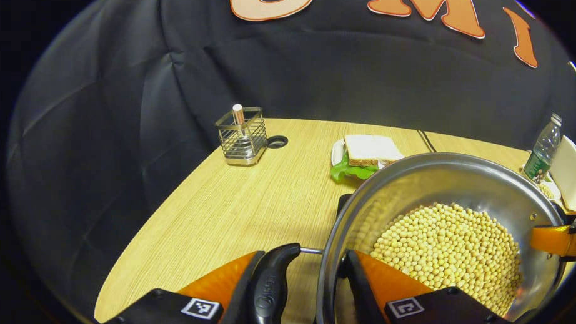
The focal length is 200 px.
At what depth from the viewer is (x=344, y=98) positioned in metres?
0.52

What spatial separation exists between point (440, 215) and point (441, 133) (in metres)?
0.46

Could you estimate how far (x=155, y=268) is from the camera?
0.662ft

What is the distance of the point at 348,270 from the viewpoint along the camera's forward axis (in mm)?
105

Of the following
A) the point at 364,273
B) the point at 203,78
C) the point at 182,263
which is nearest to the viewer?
the point at 364,273

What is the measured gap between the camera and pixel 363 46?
397 millimetres

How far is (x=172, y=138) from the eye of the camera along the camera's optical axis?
603 mm

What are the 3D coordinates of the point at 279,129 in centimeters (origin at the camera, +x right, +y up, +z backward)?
(-2.4, 10.2, -54.1)

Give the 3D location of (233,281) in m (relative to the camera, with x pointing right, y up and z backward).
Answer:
(-0.033, -0.077, -0.091)

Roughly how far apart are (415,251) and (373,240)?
0.05 meters

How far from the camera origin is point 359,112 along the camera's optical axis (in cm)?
53.8

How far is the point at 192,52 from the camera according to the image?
52.0 cm

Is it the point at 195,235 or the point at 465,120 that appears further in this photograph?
the point at 465,120

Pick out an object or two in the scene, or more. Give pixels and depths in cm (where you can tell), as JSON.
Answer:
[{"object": "plate", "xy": [337, 153], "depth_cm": 40.6}, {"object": "black side handle", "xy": [270, 296], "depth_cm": 8.1}, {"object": "steel pot", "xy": [451, 178], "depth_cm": 16.5}, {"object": "wire caddy", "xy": [242, 134]}]

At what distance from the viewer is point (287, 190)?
337mm

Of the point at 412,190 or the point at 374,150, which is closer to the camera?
the point at 412,190

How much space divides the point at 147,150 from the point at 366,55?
71.3cm

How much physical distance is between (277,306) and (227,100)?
697 millimetres
